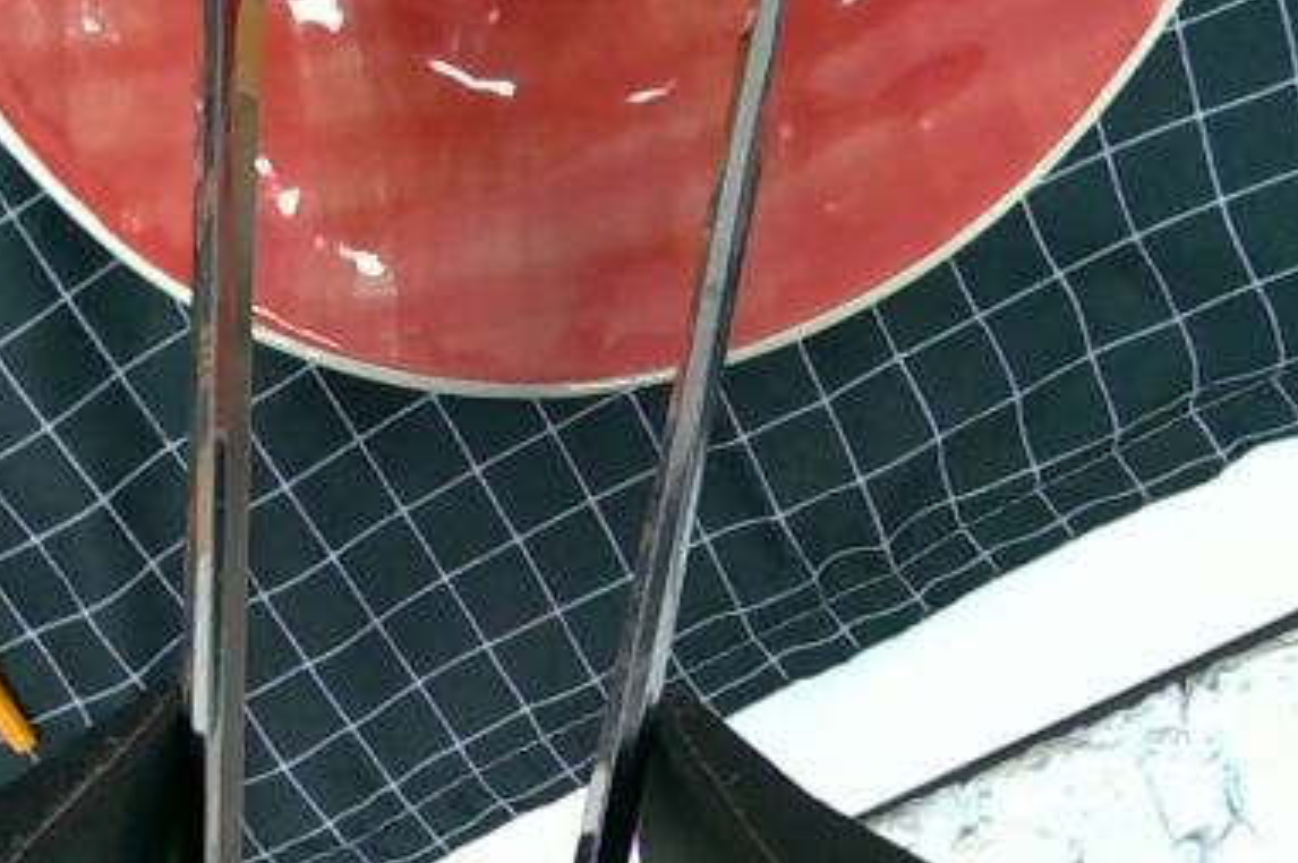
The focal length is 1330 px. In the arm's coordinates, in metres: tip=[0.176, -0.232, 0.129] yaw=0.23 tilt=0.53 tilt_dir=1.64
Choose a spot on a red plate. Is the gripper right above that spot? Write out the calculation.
Red plate: at (898, 103)
Where the gripper would land: (397, 440)
Offset right in the picture ≈ 0.083 m
Offset up in the picture ≈ 0.063 m
Picture right, in the arm's axes = (cos(yaw), sin(yaw)) = (cos(0.23), sin(0.23)) = (0.974, 0.228)
Picture up, in the arm's axes = (-sin(yaw), cos(yaw)) = (-0.228, 0.974)
Move = offset right × picture right + offset up × picture up = 0.083 × (0.974, 0.228) + 0.063 × (-0.228, 0.974) = (0.066, 0.080) m
Target = tip + move = (0.176, -0.232) + (0.066, 0.080) = (0.242, -0.152) m
Distance to move = √(0.066² + 0.080²) = 0.104 m
Lined up (within 0.02 m)? 0.104 ≥ 0.02, so no
